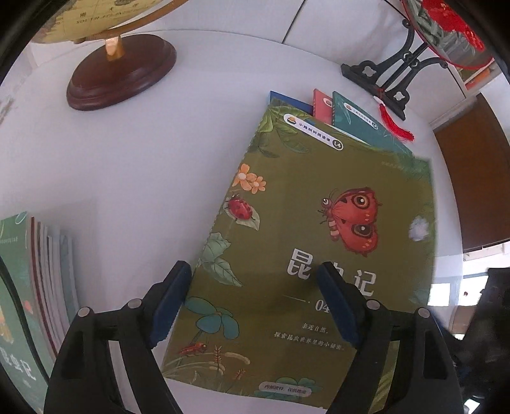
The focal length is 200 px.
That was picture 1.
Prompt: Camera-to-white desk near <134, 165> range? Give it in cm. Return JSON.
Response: {"answer_cm": 12.4}

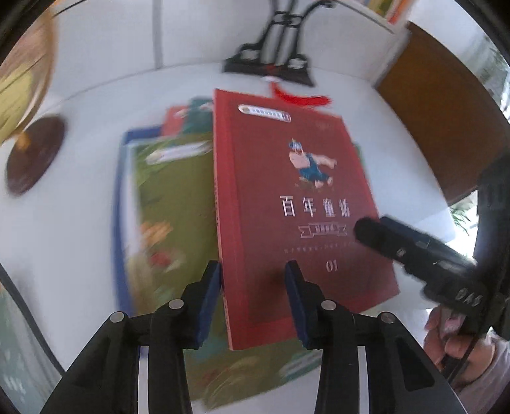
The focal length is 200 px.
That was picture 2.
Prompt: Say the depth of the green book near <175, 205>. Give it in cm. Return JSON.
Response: {"answer_cm": 14.7}

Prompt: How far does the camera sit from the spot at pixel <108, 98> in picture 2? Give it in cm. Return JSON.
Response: {"answer_cm": 21.2}

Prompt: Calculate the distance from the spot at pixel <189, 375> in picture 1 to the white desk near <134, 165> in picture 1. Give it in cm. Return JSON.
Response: {"answer_cm": 14.8}

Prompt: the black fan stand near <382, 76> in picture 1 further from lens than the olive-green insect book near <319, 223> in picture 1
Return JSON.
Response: {"answer": true}

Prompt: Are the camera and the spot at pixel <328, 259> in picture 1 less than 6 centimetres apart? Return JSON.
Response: {"answer": false}

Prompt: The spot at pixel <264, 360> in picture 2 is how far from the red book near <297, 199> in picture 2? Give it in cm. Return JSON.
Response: {"answer_cm": 12.7}

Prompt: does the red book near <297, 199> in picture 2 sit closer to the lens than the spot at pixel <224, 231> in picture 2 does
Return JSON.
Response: {"answer": false}

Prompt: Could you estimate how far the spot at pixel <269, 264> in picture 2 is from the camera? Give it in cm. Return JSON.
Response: {"answer_cm": 12.9}

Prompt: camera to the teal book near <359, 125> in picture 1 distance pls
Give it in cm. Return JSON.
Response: {"answer_cm": 18.5}

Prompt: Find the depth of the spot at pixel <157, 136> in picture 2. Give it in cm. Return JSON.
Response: {"answer_cm": 19.2}

